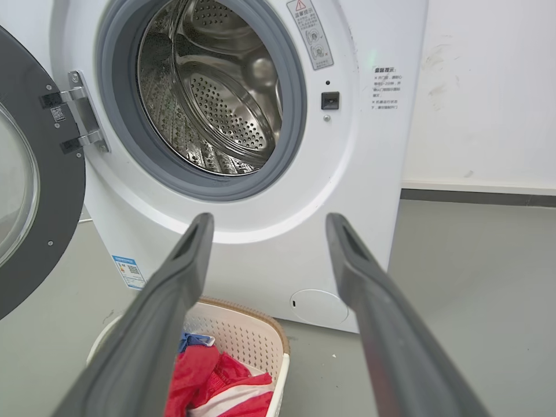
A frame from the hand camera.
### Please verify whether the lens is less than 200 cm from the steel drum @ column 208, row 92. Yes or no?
yes

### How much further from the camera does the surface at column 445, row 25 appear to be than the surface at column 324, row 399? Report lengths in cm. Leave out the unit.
24

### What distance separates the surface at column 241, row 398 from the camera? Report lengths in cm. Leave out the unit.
47

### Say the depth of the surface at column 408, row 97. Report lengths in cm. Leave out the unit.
33

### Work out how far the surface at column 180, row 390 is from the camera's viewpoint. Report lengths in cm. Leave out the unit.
44

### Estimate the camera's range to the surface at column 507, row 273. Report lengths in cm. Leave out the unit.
73

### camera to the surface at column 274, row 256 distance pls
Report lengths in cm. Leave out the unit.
52

